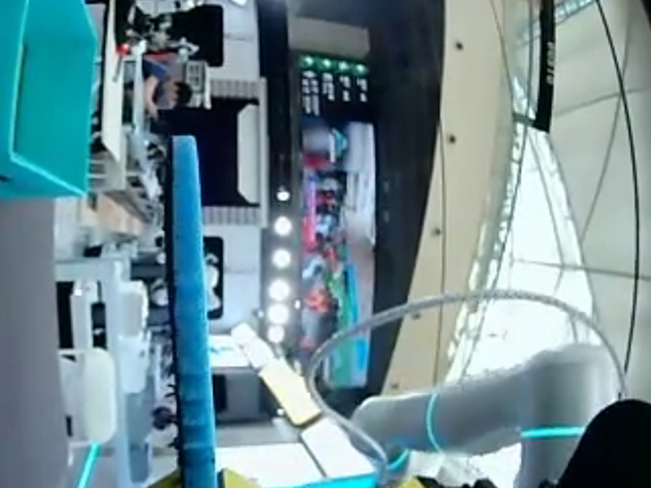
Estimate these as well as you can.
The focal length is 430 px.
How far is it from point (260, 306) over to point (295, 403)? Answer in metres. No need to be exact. 1.7
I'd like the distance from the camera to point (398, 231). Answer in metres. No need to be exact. 6.7
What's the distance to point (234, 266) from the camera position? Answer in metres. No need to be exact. 6.5
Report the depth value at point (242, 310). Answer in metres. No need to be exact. 6.5
